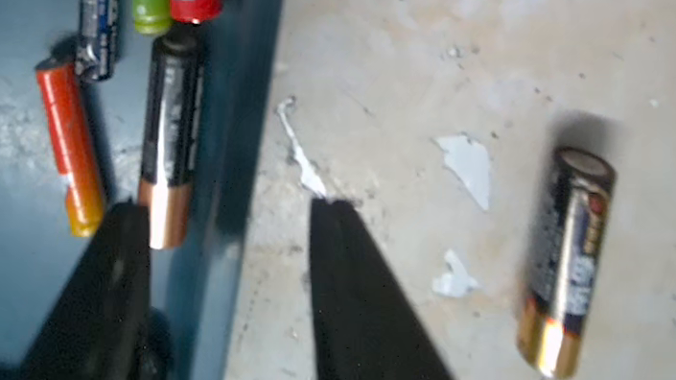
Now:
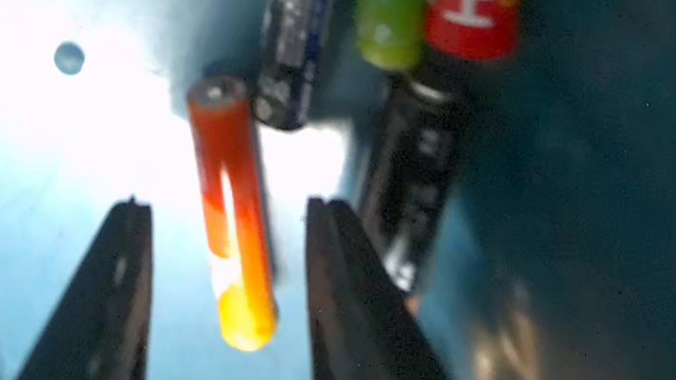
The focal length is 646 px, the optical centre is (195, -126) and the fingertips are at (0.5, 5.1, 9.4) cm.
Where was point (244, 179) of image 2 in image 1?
[74, 117]
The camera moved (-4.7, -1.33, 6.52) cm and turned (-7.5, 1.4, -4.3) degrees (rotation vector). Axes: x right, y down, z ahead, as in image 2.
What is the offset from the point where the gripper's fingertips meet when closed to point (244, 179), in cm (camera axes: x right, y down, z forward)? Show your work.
In image 1: (74, 117)
Lens distortion: small
With the camera's turn undone = (74, 117) rotated by (7.5, -1.4, 4.3) degrees = (48, 16)
Parallax in x = 48 − 244 = -196 px
Pixels from centre = 48 − 195 = -147 px
Depth = (focal length × move right − pixels from centre × move ahead) ÷ parallax = (646 × (-4.7) − (-147) × 6.52) ÷ (-196) = (-3036.2 − (-958.44)) ÷ (-196) = -2077.76 ÷ (-196) = 10.6 cm
Right of the camera ≈ 0.8 cm
Down from the camera ≈ 4.7 cm
Offset = (right, down, depth) − fingertips = (0.8, 4.7, 10.6) − (0.5, 5.1, 9.4) = (0.3, -0.4, 1.2) cm
Would the fingertips close on that exact spot? maybe
